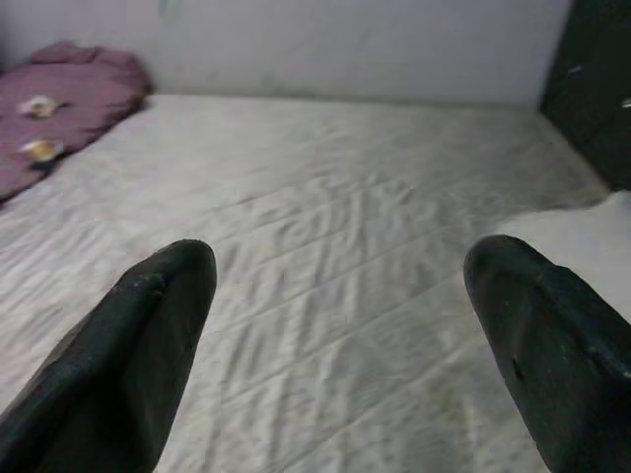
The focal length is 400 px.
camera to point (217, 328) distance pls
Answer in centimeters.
54.3cm
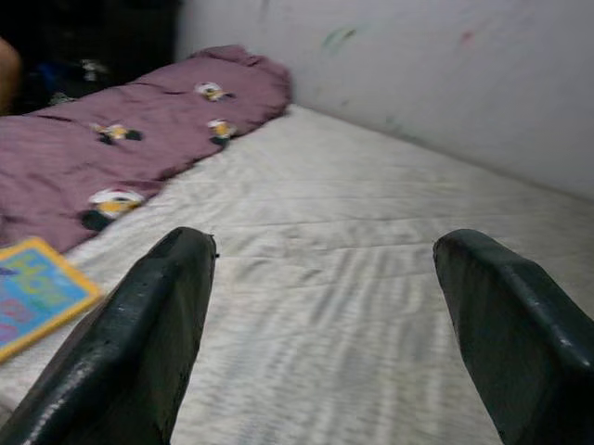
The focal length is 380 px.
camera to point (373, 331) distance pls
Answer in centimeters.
61.1cm
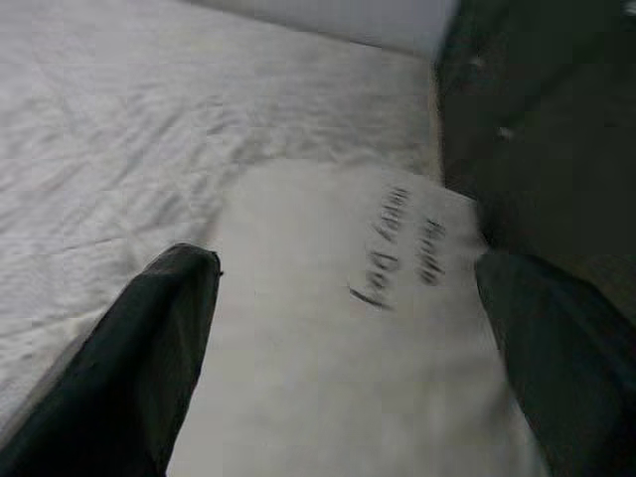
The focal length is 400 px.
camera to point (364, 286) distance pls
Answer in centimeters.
30.5cm
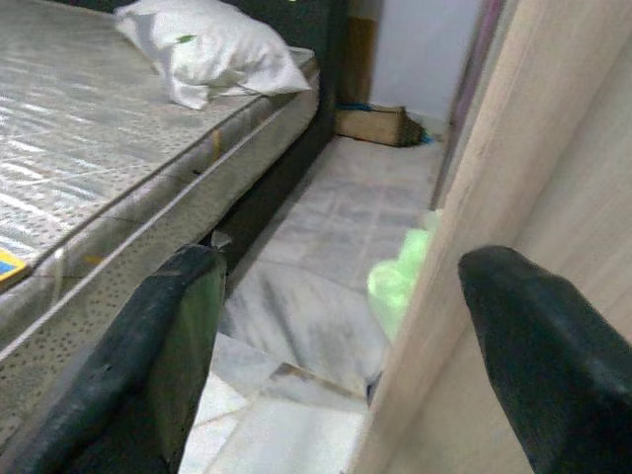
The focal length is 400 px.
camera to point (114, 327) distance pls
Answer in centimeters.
6.5cm
